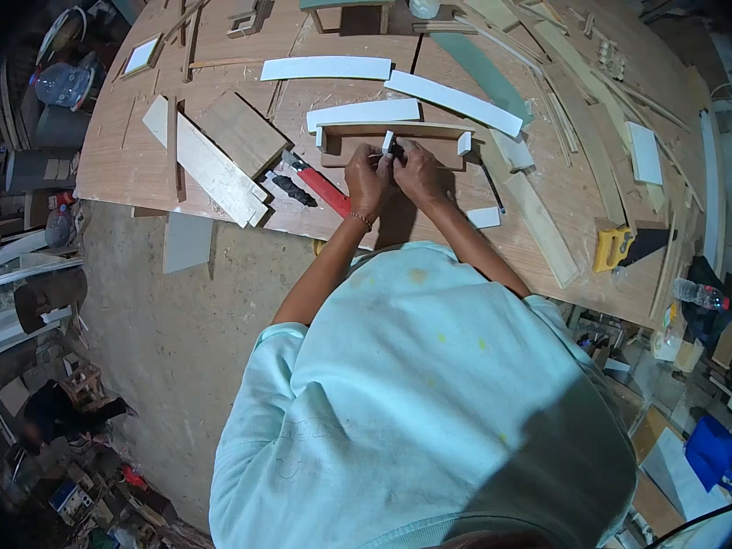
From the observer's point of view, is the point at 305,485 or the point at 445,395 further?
the point at 445,395

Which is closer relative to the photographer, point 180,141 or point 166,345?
point 180,141

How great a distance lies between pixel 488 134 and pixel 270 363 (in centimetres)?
50.7

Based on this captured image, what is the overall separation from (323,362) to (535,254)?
1.524 ft

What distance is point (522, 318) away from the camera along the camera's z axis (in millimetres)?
237

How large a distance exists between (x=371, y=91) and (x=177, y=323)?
1.655 meters

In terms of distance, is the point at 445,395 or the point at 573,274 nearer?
the point at 445,395

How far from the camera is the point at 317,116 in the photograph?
17.98 inches

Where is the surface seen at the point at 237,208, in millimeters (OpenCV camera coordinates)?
(-248, -128, 494)

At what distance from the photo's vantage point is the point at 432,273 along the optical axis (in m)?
0.319

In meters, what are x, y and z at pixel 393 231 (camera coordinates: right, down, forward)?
(0.050, -0.076, 0.501)

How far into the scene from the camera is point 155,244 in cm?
135.0

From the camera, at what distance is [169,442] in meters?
1.537

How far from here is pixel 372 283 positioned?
1.019 ft

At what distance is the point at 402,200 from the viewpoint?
1.606 ft

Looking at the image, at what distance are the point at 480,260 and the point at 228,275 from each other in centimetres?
132.1

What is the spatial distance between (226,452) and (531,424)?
0.240m

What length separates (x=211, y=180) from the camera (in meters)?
0.489

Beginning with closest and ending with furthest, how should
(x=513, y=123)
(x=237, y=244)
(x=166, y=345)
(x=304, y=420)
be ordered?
(x=304, y=420) → (x=513, y=123) → (x=237, y=244) → (x=166, y=345)

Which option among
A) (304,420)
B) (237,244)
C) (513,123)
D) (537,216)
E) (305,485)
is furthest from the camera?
(237,244)

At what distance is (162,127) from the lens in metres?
0.463

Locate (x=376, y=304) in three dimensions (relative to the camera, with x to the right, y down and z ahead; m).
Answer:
(0.010, 0.030, 0.285)

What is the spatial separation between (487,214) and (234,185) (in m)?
0.484
